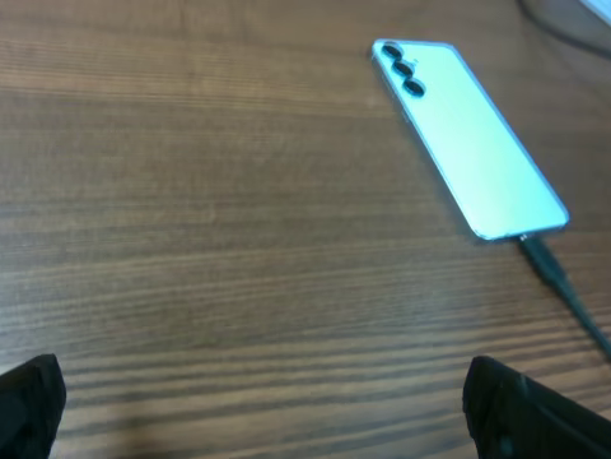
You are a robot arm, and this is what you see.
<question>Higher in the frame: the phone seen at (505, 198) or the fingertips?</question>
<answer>the phone seen at (505, 198)</answer>
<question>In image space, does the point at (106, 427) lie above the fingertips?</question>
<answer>no</answer>
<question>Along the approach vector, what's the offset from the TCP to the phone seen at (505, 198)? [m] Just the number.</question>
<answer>0.138</answer>
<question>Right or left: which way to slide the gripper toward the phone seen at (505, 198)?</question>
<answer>right</answer>
